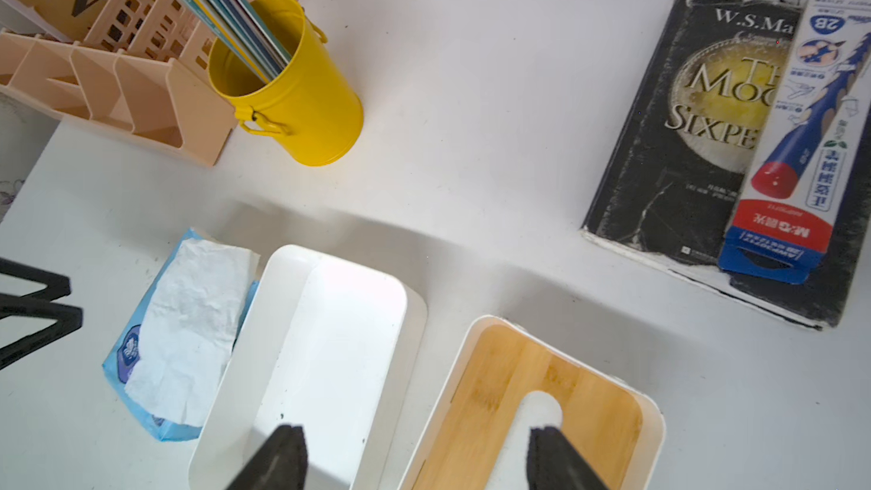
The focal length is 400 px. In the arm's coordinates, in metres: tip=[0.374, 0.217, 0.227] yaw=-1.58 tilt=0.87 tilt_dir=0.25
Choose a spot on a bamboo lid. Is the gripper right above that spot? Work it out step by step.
Bamboo lid: pixel (512, 422)
Spot straight below the gripper: (495, 406)
Gap right in the picture ≈ 0.012 m
Gap up in the picture ≈ -0.010 m
Picture right, in the arm's axes = (cos(yaw), sin(yaw)) = (cos(-1.58), sin(-1.58)) = (-0.009, -1.000)
Picture up, in the arm's axes = (-sin(yaw), cos(yaw)) = (1.000, -0.009)
Move = gap right · picture right + gap up · picture up = 0.012 · (-0.009, -1.000) + (-0.010) · (1.000, -0.009) = (-0.010, -0.012) m
New position = tip + move = (0.374, 0.217) + (-0.010, -0.012) = (0.364, 0.205) m
Distance to move = √((-0.010)² + (-0.012)²) = 0.016 m
Lined up (within 0.02 m)? 0.016 < 0.02, so yes
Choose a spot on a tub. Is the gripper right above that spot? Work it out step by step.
Tub: pixel (323, 360)
Spot straight below the gripper: (495, 406)
Gap right in the picture ≈ -0.145 m
Gap up in the picture ≈ 0.031 m
Picture right, in the arm's axes = (cos(yaw), sin(yaw)) = (cos(-1.58), sin(-1.58)) = (-0.009, -1.000)
Picture up, in the arm's axes = (-sin(yaw), cos(yaw)) = (1.000, -0.009)
Move = gap right · picture right + gap up · picture up = -0.145 · (-0.009, -1.000) + 0.031 · (1.000, -0.009) = (0.032, 0.145) m
New position = tip + move = (0.374, 0.217) + (0.032, 0.145) = (0.406, 0.362) m
Distance to move = √(0.032² + 0.145²) = 0.148 m
Lined up (within 0.02 m)? 0.148 ≥ 0.02, so no
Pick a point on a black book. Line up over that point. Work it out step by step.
Black book: pixel (745, 144)
Spot straight below the gripper: (495, 406)
Gap right in the picture ≈ 0.189 m
Gap up in the picture ≈ 0.166 m
Picture right, in the arm's axes = (cos(yaw), sin(yaw)) = (cos(-1.58), sin(-1.58)) = (-0.009, -1.000)
Picture up, in the arm's axes = (-sin(yaw), cos(yaw)) = (1.000, -0.009)
Move = gap right · picture right + gap up · picture up = 0.189 · (-0.009, -1.000) + 0.166 · (1.000, -0.009) = (0.164, -0.190) m
New position = tip + move = (0.374, 0.217) + (0.164, -0.190) = (0.538, 0.027) m
Distance to move = √(0.164² + (-0.190)²) = 0.251 m
Lined up already (within 0.02 m)? 0.251 ≥ 0.02, so no
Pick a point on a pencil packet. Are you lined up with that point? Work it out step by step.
Pencil packet: pixel (801, 139)
Spot straight below the gripper: (495, 406)
Gap right in the picture ≈ 0.212 m
Gap up in the picture ≈ 0.156 m
Picture right, in the arm's axes = (cos(yaw), sin(yaw)) = (cos(-1.58), sin(-1.58)) = (-0.009, -1.000)
Picture up, in the arm's axes = (-sin(yaw), cos(yaw)) = (1.000, -0.009)
Move = gap right · picture right + gap up · picture up = 0.212 · (-0.009, -1.000) + 0.156 · (1.000, -0.009) = (0.154, -0.213) m
New position = tip + move = (0.374, 0.217) + (0.154, -0.213) = (0.528, 0.004) m
Distance to move = √(0.154² + (-0.213)²) = 0.263 m
Lined up (within 0.02 m)? 0.263 ≥ 0.02, so no
